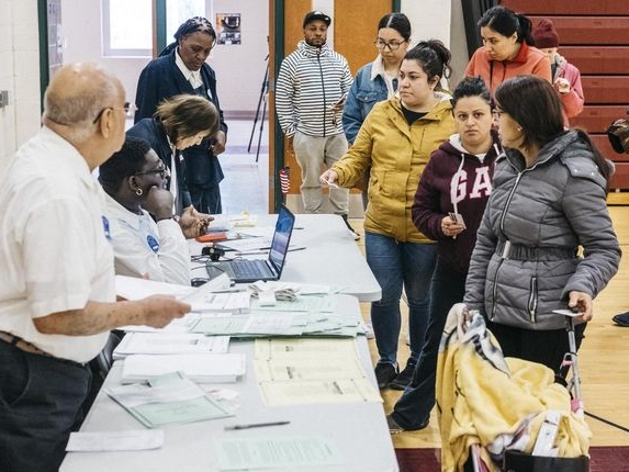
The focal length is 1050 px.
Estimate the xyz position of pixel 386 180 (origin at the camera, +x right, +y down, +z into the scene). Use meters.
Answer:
(0.30, -0.23, 4.41)

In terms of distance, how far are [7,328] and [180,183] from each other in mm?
2421

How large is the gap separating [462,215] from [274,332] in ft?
3.95

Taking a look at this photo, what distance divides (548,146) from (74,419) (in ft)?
5.27

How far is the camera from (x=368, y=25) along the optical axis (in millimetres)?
8509

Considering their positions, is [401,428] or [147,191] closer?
[147,191]

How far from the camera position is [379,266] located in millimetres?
4528

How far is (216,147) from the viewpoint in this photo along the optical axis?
230 inches

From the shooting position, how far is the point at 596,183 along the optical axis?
3.16m

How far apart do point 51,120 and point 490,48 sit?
352 centimetres

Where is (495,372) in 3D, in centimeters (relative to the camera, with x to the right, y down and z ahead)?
(45, 34, 263)

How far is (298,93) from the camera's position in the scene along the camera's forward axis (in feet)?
24.7

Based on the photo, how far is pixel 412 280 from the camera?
456 centimetres

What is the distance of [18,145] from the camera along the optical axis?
774 cm

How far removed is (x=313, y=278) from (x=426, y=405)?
2.65 ft

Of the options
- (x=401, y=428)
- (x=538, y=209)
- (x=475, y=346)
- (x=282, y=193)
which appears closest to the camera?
(x=475, y=346)

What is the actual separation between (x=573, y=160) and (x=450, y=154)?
903 millimetres

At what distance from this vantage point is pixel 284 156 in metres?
8.73

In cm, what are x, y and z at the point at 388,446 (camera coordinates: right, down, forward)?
(17, 47, 236)

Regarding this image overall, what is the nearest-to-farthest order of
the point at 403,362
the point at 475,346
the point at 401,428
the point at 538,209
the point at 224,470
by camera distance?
1. the point at 224,470
2. the point at 475,346
3. the point at 538,209
4. the point at 401,428
5. the point at 403,362

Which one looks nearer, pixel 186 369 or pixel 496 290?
pixel 186 369

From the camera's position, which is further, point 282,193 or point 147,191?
point 282,193

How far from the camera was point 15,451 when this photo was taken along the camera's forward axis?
2.49 metres
